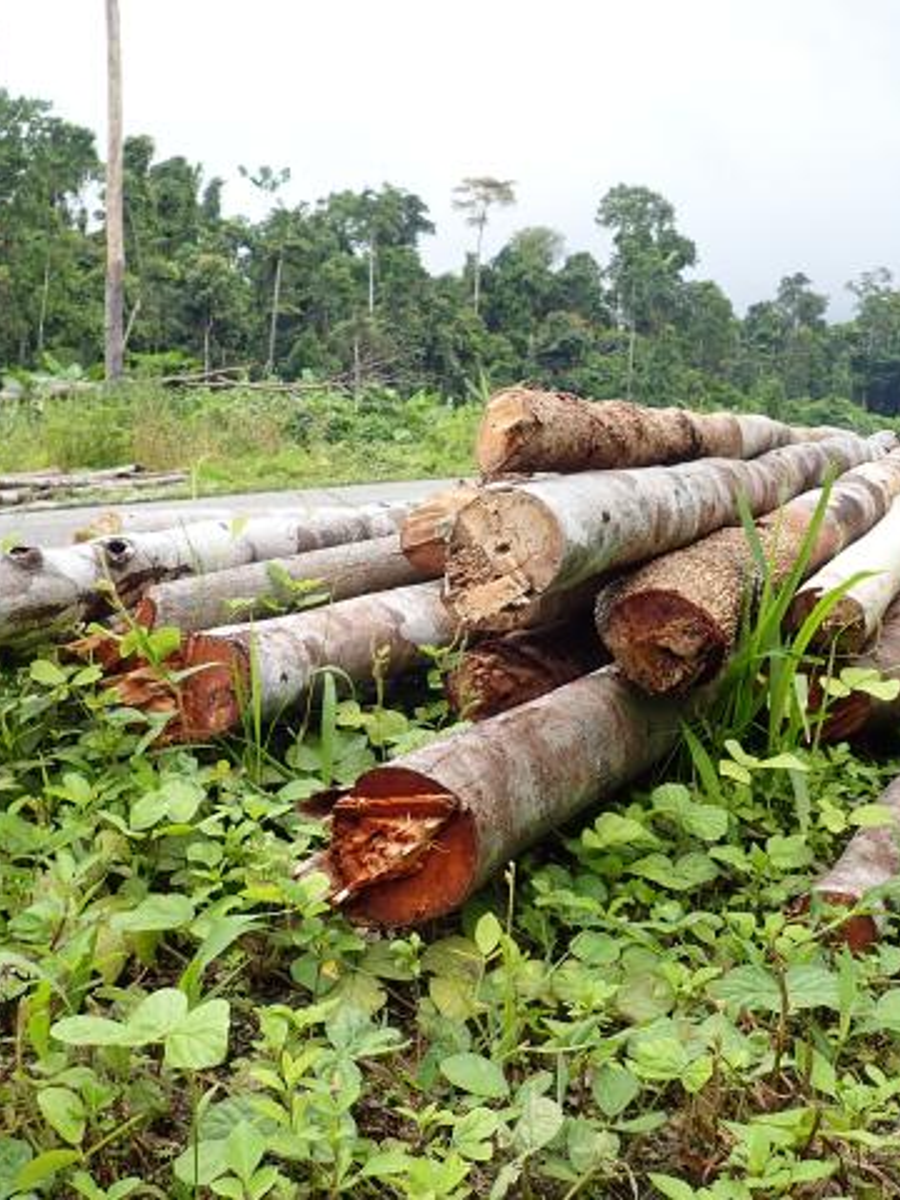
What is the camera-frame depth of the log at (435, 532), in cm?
360.4
